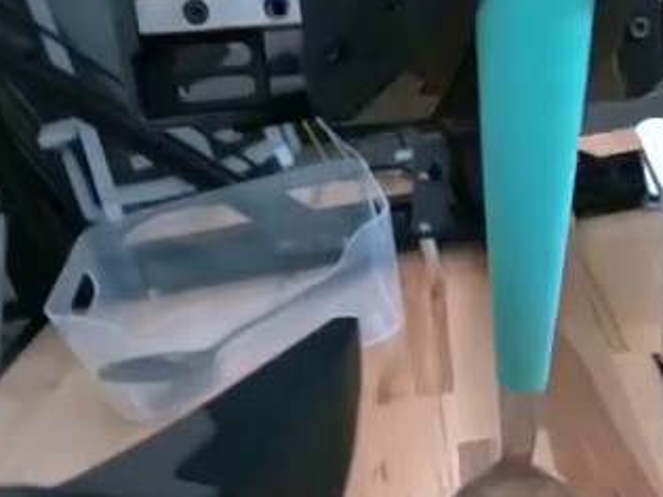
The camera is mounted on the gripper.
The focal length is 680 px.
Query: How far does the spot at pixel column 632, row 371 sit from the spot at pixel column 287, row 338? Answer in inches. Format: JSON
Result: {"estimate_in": 8.0}
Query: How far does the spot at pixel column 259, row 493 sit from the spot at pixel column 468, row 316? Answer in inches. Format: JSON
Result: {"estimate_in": 14.8}
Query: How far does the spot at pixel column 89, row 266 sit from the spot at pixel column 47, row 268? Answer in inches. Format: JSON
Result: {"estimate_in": 4.3}
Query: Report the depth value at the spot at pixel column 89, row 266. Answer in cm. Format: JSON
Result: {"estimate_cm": 48.8}
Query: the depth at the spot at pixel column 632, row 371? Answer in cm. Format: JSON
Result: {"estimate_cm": 34.2}
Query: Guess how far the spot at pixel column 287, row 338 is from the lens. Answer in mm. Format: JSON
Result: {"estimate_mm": 429}
